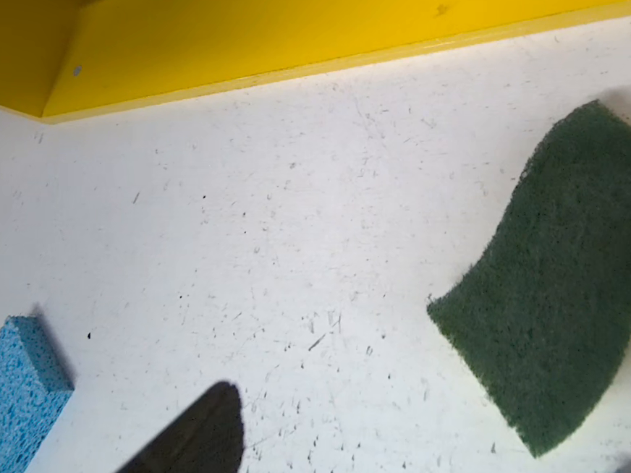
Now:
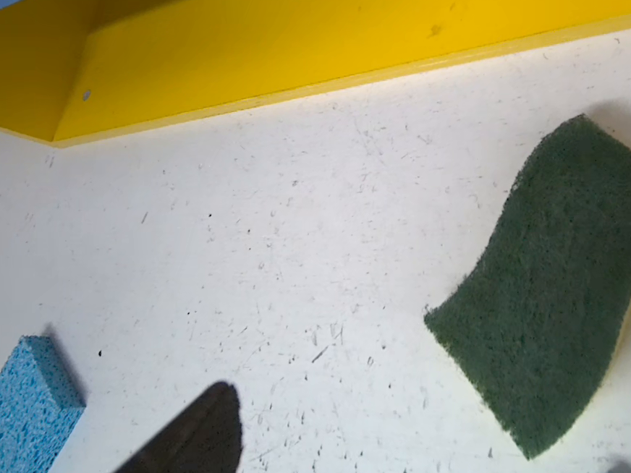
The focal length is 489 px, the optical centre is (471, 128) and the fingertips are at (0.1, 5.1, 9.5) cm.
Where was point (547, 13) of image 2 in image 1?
out of view
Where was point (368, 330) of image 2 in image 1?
[368, 318]
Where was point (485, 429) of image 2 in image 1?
[489, 424]
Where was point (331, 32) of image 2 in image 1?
[332, 9]
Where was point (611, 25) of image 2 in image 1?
[627, 8]
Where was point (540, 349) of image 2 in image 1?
[548, 343]
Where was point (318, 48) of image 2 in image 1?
[319, 27]
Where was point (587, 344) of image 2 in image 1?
[598, 339]
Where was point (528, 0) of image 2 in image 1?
out of view
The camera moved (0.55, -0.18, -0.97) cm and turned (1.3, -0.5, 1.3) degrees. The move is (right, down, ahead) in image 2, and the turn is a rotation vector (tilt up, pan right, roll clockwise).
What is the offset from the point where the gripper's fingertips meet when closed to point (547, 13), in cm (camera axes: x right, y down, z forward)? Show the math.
Same point in image 1: out of view, so can't triangulate
Depth by eye ~ 24.9 cm
Right of the camera ~ 3.8 cm
Down from the camera ~ -5.5 cm
Offset = (right, down, depth) - fingertips = (3.8, -5.5, 24.9) - (0.1, 5.1, 9.5) = (3.7, -10.6, 15.4) cm
If I closed now, would that point be between the fingertips? no
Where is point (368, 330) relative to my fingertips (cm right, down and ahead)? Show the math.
Same point in image 1: (368, 318)
Lens distortion: small
With the camera's turn undone = (368, 318) rotated by (-1.3, 0.5, -1.3) degrees = (376, 333)
Shift in x = 376 - 368 = 8 px, too small to triangulate
Depth by eye ~ 24.7 cm
Right of the camera ~ -5.2 cm
Down from the camera ~ 9.5 cm
Offset = (right, down, depth) - fingertips = (-5.2, 9.5, 24.7) - (0.1, 5.1, 9.5) = (-5.3, 4.4, 15.2) cm
If I closed now, would that point be between the fingertips? no
